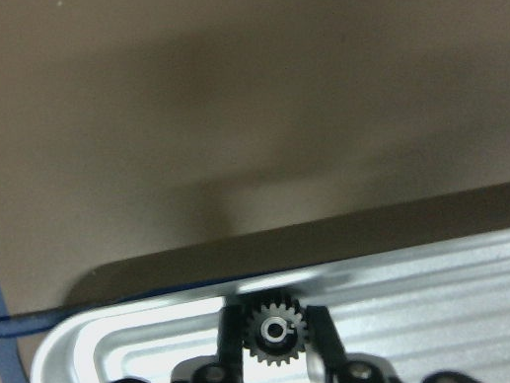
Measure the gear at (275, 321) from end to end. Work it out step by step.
Actual size ≈ 2.0 cm
Edges: (275, 299), (275, 362)
Size in the image = 362 − 299 = 63 px
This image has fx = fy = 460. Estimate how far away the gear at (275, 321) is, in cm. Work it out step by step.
Distance = focal length × actual size / size in the image = 460 × 2.0 / 63 = 14.6 cm
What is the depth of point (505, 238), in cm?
15.4
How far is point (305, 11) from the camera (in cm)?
14.0
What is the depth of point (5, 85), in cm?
14.5
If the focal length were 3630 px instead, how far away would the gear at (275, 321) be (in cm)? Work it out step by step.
Distance = focal length × actual size / size in the image = 3630 × 2.0 / 63 = 115.2 cm
